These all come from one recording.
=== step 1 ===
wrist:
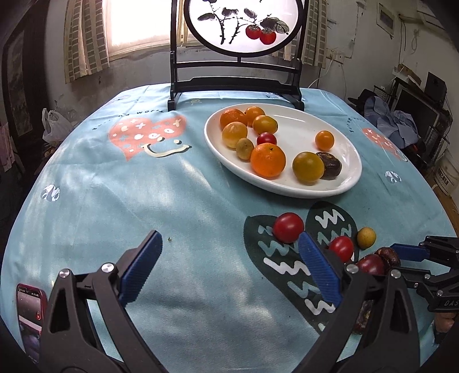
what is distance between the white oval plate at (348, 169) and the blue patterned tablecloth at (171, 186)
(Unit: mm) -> approx. 256 mm
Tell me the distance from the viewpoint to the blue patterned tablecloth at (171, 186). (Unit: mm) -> approx. 204 mm
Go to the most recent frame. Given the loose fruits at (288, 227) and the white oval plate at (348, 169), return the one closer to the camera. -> the loose fruits
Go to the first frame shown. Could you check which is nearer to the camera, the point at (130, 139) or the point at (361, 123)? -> the point at (130, 139)
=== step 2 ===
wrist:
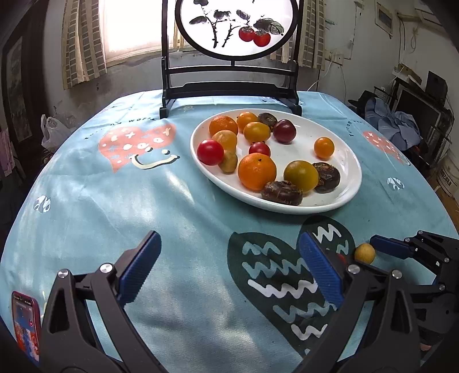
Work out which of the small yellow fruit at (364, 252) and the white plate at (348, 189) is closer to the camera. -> the small yellow fruit
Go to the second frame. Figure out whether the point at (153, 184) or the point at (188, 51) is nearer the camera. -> the point at (153, 184)
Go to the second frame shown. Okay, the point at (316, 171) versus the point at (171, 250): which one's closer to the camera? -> the point at (171, 250)
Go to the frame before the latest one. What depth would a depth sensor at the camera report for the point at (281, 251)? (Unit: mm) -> approx. 153 mm
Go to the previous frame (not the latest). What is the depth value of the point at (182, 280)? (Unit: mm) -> approx. 132 mm
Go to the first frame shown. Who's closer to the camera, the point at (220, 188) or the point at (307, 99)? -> the point at (220, 188)
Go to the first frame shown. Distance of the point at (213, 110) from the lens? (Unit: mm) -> approx. 361 mm
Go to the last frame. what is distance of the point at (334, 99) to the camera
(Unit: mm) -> approx. 563 mm
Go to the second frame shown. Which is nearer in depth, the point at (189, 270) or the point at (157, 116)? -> the point at (189, 270)
